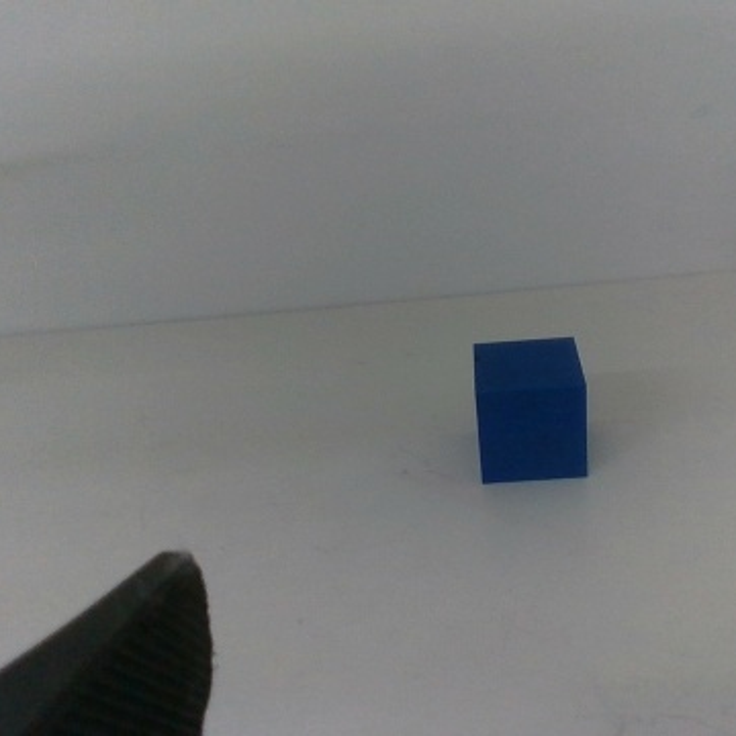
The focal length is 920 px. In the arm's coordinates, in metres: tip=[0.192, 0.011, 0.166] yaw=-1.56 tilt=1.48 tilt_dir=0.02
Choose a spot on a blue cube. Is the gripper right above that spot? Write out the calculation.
Blue cube: pixel (528, 369)
Spot straight below the gripper: below the picture
Gap right in the picture ≈ 0.028 m
Gap up in the picture ≈ 0.307 m
Picture right, in the arm's axes = (cos(yaw), sin(yaw)) = (cos(-1.56), sin(-1.56)) = (0.011, -1.000)
Picture up, in the arm's axes = (-sin(yaw), cos(yaw)) = (1.000, 0.011)
Move = gap right * picture right + gap up * picture up = 0.028 * (0.011, -1.000) + 0.307 * (1.000, 0.011) = (0.307, -0.025) m
Target = tip + move = (0.192, 0.011) + (0.307, -0.025) = (0.499, -0.014) m
Distance to move = sqrt(0.307^2 + (-0.025)^2) = 0.308 m
Lined up (within 0.02 m)? 0.308 >= 0.02, so no
